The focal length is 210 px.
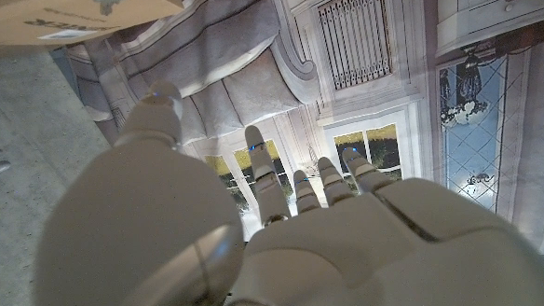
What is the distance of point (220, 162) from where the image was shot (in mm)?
757

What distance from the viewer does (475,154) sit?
0.541 meters

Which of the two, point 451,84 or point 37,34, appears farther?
point 451,84

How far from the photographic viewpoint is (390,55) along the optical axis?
491 mm

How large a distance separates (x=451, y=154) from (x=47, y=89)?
1300mm

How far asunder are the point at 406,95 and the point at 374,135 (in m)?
0.121

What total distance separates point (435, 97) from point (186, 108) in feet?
2.506

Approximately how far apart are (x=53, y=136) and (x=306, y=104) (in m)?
0.880

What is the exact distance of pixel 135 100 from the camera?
76.1 centimetres

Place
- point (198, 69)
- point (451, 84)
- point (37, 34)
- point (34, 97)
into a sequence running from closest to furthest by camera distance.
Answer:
1. point (37, 34)
2. point (451, 84)
3. point (198, 69)
4. point (34, 97)

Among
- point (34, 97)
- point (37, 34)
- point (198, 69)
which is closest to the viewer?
point (37, 34)

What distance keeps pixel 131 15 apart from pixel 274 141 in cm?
49.3

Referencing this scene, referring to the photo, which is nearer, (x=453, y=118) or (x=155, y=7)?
(x=155, y=7)

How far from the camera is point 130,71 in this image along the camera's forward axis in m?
0.721

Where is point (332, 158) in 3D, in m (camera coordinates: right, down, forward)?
(0.192, 0.015, 0.653)

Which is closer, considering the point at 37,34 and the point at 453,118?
the point at 37,34

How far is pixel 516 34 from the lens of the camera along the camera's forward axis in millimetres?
416

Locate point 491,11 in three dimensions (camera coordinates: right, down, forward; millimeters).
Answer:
(450, -266, 412)

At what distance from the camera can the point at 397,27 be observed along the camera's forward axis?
0.464 metres

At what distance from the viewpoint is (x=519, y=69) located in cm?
44.0

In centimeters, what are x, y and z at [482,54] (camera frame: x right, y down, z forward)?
(46.8, -20.0, 44.5)

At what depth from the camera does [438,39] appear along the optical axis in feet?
1.491

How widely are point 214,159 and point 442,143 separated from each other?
70.9 centimetres
